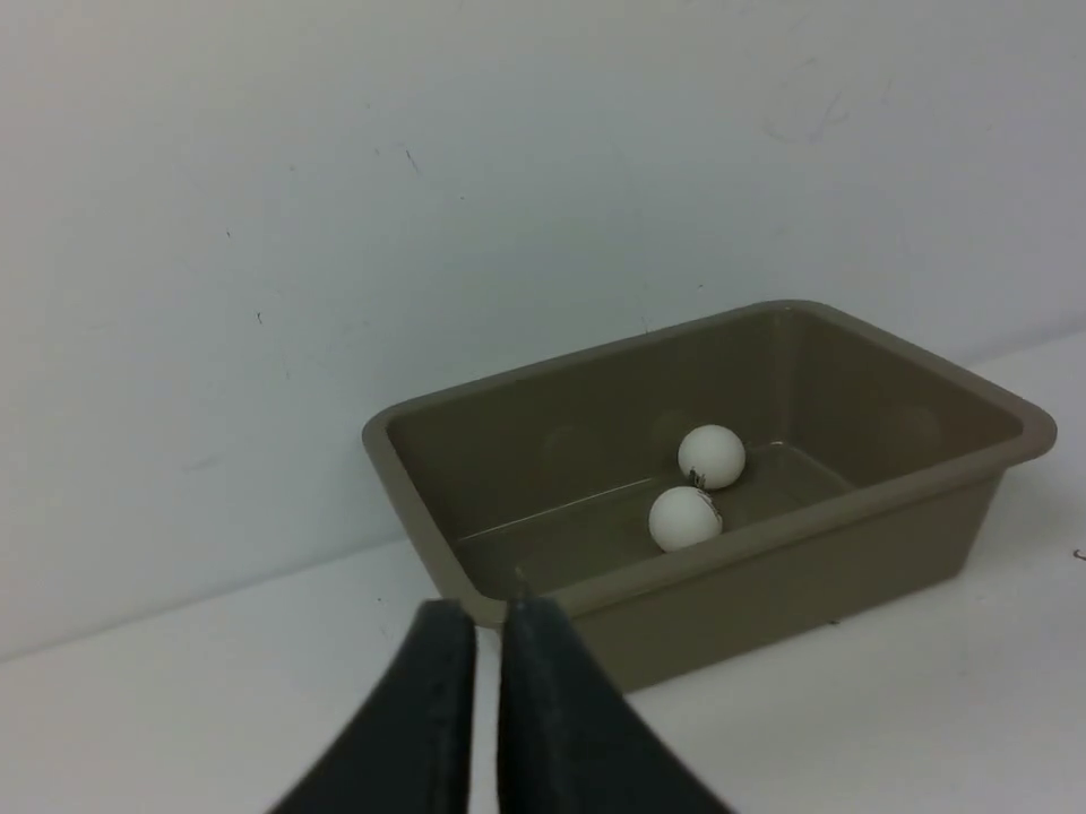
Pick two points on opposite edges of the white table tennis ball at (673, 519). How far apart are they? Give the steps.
Actual size ≈ 3.6 cm
Opposite edges: (650, 529), (712, 504)
Apparent size = √((712 − 650)² + (529 − 504)²) = 67 px
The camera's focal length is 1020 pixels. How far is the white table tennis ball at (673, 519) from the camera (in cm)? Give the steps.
Distance from the camera = focal length × actual size ÷ apparent size = 1020 × 3.6 ÷ 67 = 54.8 cm
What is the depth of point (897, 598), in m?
0.522
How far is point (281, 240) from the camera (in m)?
0.539
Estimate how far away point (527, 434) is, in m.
0.611
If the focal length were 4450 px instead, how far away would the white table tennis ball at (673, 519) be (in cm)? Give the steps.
Distance from the camera = focal length × actual size ÷ apparent size = 4450 × 3.6 ÷ 67 = 239.1 cm
